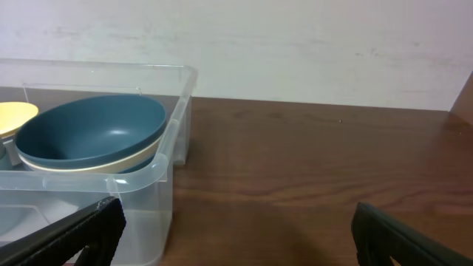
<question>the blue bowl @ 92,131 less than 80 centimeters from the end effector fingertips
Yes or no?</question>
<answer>yes</answer>
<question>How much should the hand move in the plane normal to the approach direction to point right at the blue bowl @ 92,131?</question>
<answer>left by 21.2 centimeters and down by 7.6 centimeters</answer>
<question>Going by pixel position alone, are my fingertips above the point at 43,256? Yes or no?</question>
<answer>yes</answer>
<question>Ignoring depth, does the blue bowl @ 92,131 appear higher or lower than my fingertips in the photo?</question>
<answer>higher</answer>
